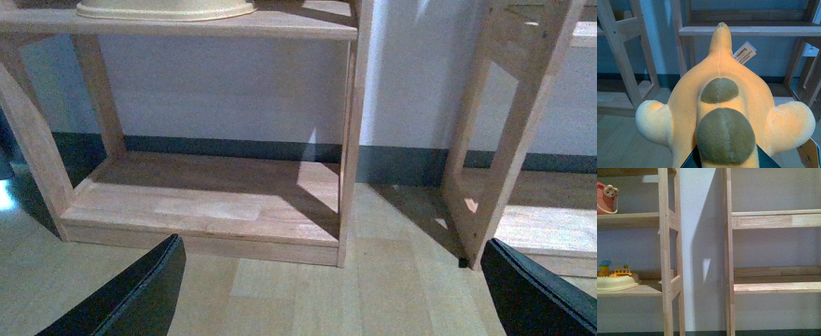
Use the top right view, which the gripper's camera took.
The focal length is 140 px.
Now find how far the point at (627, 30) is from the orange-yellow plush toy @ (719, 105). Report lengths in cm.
74.1 centimetres
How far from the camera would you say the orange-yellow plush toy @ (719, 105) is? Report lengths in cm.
7.3 centimetres
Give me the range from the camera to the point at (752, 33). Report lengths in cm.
52.2 centimetres
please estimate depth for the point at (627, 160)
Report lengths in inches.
23.8 inches
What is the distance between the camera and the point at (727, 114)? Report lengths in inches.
2.6 inches
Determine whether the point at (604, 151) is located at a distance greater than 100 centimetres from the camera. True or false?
False
